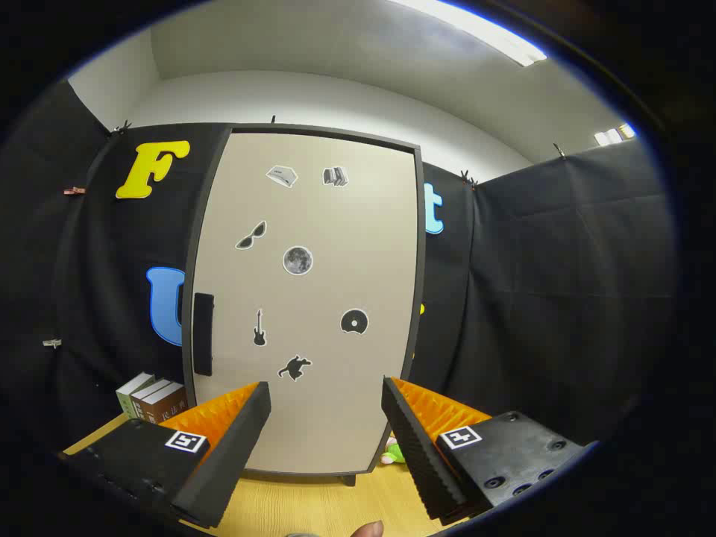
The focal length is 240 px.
Input: What's the difference between how far point x=162, y=129 is and how far point x=211, y=289 is from the camera? I need it in m.
Output: 0.305
Input: Please determine whether point x=487, y=374 is closer to the camera than point x=287, y=242.
Output: no
Input: please estimate depth for point x=327, y=221
I need it in m.
Output: 0.367
Input: Camera distance of point x=291, y=201? I need it in m.
Output: 0.355
